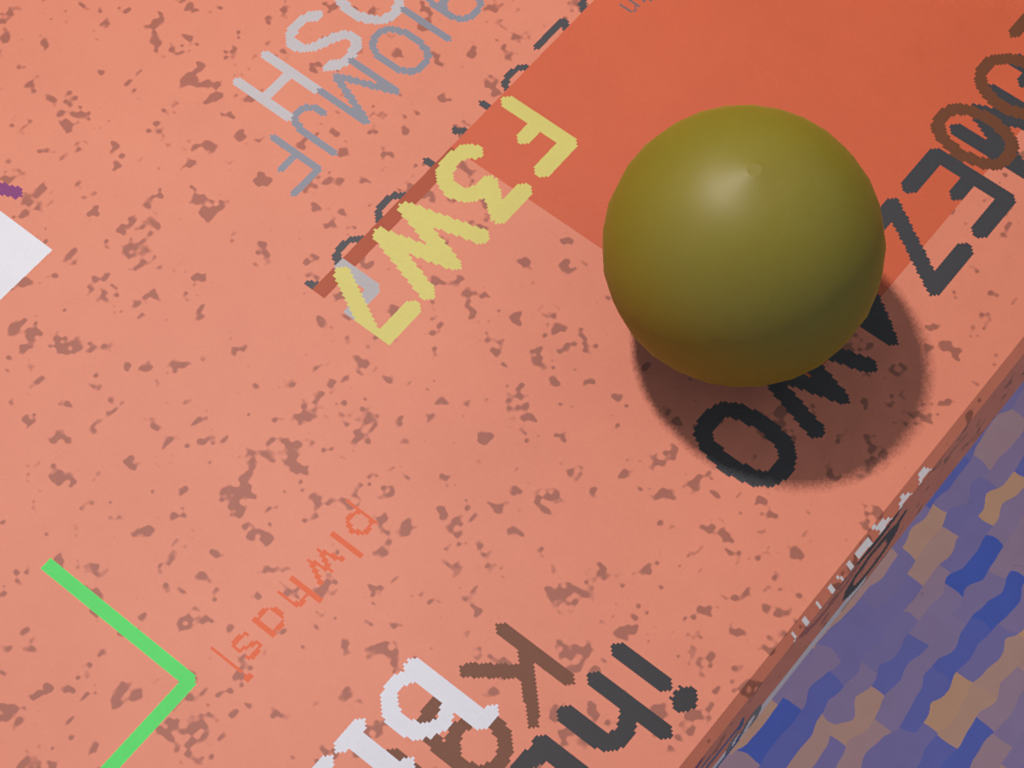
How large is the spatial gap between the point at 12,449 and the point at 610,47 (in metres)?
0.161

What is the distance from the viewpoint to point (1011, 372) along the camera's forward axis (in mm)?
466

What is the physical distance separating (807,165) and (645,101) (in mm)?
81

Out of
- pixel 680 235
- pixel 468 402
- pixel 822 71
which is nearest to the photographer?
pixel 680 235

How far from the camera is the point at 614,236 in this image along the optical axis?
432 mm

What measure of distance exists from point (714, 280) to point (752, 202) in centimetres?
1.6

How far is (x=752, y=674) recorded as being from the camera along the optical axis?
430 millimetres

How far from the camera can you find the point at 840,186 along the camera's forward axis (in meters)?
0.422

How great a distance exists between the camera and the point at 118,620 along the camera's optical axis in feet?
1.437

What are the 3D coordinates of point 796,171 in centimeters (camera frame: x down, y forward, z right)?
(-4.0, 41.8, 5.4)

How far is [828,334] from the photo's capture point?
0.426 m

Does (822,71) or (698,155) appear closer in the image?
(698,155)

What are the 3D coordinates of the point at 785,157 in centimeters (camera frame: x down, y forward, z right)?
(-4.3, 41.9, 5.2)

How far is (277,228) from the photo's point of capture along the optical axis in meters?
0.479

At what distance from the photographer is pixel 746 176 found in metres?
0.416

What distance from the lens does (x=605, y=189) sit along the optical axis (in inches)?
19.00

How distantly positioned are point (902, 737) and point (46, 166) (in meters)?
0.768

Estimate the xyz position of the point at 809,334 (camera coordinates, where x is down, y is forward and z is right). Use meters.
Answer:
(-0.010, 0.423, 0.057)

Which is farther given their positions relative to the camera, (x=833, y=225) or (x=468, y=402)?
(x=468, y=402)

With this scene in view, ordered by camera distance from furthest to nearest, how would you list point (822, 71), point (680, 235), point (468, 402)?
point (822, 71) → point (468, 402) → point (680, 235)

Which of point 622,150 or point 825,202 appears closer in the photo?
point 825,202

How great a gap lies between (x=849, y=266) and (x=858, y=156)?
7.1 cm

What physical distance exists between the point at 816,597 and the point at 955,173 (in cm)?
10.6
